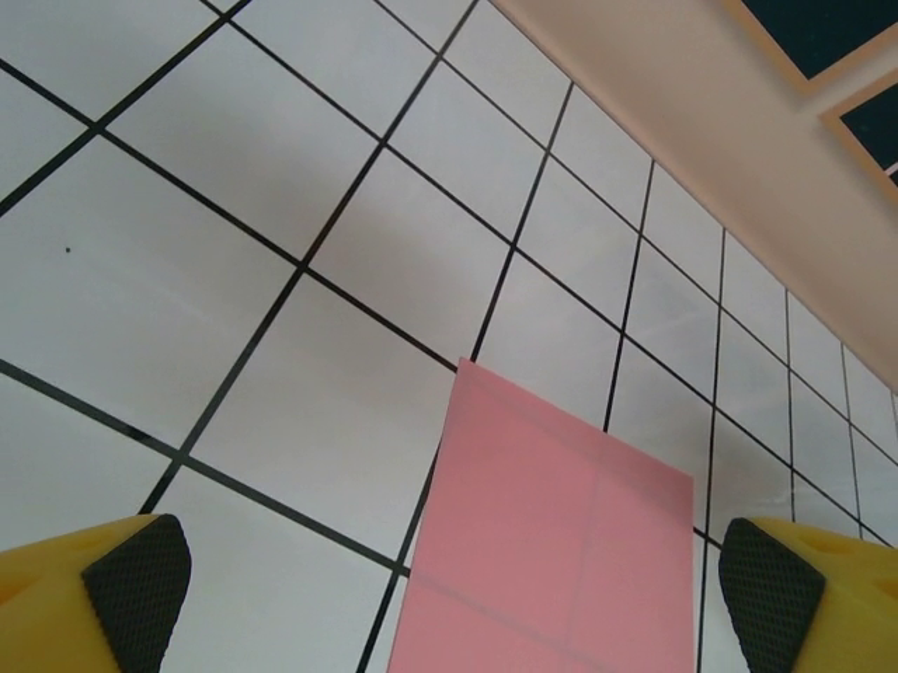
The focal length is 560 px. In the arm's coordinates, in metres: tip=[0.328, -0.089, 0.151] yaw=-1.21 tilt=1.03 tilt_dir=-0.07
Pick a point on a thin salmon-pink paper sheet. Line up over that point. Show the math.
Thin salmon-pink paper sheet: at (553, 564)
Spot straight below the gripper: (231, 568)
Offset right in the image ≈ 0.157 m
Offset up in the image ≈ 0.006 m
Image right, in the arm's axes = (cos(yaw), sin(yaw)) = (cos(-1.21), sin(-1.21)) = (0.353, -0.936)
Image up, in the arm's axes = (-sin(yaw), cos(yaw)) = (0.936, 0.353)
Move = offset right * image right + offset up * image up = 0.157 * (0.353, -0.936) + 0.006 * (0.936, 0.353) = (0.061, -0.145) m
Goal = tip + move = (0.328, -0.089) + (0.061, -0.145) = (0.389, -0.234) m
Length of the move = sqrt(0.061^2 + (-0.145)^2) = 0.157 m
Lined up before moving (within 0.02 m)? 0.157 >= 0.02, so no
